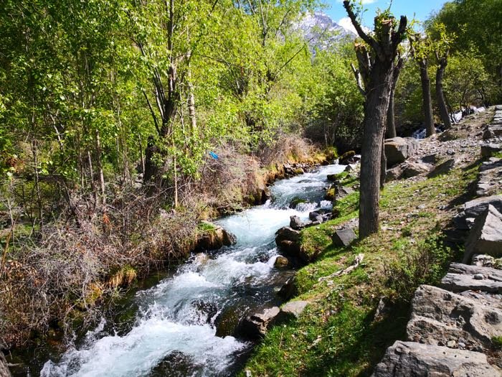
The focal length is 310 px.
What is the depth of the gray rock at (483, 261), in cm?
451.6
